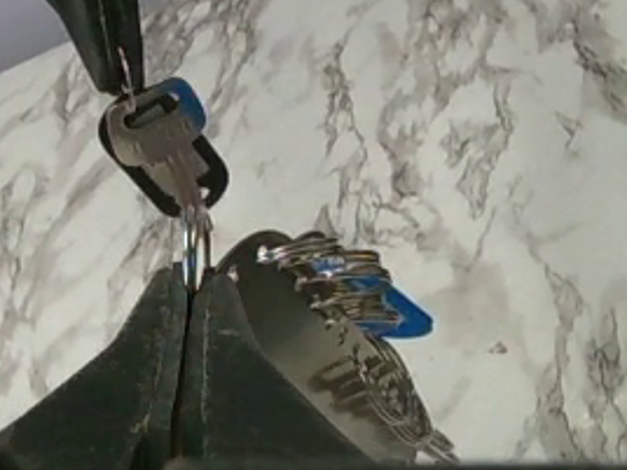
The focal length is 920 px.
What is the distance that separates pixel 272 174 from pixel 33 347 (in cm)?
20.1

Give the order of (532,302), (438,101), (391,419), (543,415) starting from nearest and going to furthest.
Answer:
(391,419), (543,415), (532,302), (438,101)

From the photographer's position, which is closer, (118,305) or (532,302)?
(532,302)

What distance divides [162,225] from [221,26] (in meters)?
0.196

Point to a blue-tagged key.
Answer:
(162,146)

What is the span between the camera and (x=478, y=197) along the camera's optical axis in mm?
500

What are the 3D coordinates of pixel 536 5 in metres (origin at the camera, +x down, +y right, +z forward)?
(-0.139, 0.135, 0.561)

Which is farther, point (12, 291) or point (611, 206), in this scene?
point (12, 291)

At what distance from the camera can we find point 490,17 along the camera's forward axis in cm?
57.6

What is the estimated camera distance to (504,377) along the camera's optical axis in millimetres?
433

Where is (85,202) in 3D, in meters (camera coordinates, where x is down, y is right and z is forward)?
(-0.025, -0.173, 0.681)

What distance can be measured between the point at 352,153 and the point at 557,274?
16.6cm

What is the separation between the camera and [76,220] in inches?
26.53

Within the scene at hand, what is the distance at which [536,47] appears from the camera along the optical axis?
1.777ft

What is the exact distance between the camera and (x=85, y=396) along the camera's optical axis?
0.309ft

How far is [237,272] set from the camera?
0.163 m

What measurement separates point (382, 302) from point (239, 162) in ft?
1.380

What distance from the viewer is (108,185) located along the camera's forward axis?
0.679 meters
